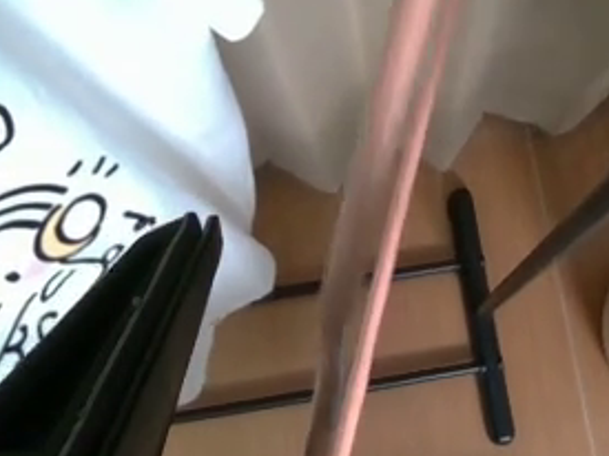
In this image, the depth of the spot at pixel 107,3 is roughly 40 cm.
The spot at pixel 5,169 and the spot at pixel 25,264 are 9 cm apart.
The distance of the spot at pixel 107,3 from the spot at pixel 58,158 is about 9 cm.
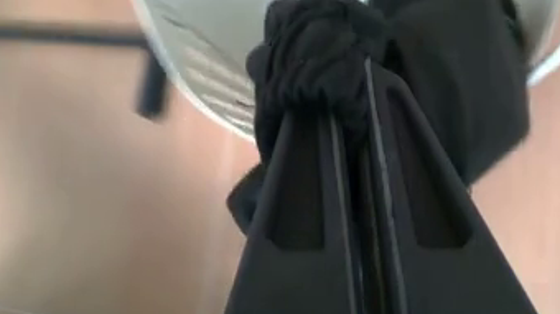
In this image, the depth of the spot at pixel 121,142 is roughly 88 cm.
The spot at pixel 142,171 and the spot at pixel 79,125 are 14 cm apart.
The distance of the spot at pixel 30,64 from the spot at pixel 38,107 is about 8 cm.
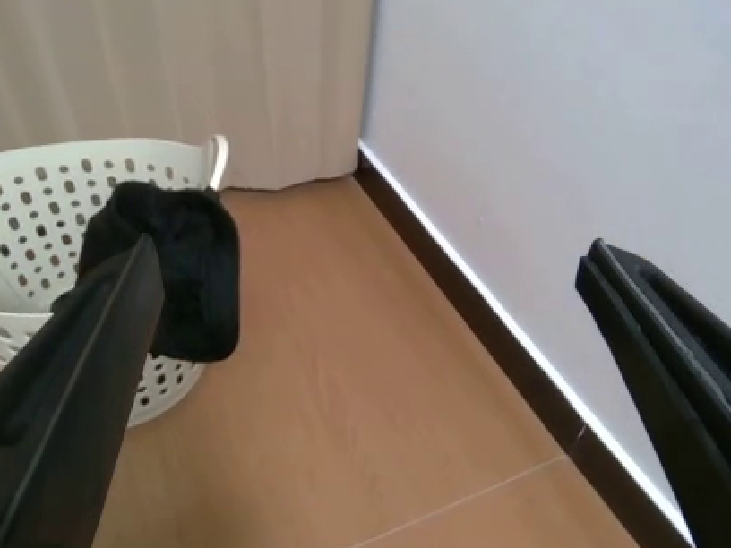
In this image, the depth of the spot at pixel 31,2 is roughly 87 cm.
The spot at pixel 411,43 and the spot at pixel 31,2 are 62 cm apart.
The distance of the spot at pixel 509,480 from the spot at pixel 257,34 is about 88 cm.
